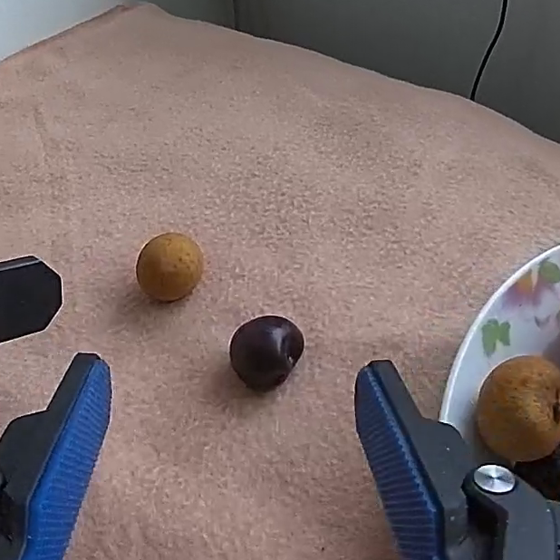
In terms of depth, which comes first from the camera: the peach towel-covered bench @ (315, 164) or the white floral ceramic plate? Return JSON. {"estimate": "white floral ceramic plate"}
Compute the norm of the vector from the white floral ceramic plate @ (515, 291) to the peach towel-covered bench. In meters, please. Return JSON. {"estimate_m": 0.123}
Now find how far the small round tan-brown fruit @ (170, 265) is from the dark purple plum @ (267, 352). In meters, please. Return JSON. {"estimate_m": 0.052}
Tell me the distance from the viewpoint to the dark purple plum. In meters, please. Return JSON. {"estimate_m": 0.177}
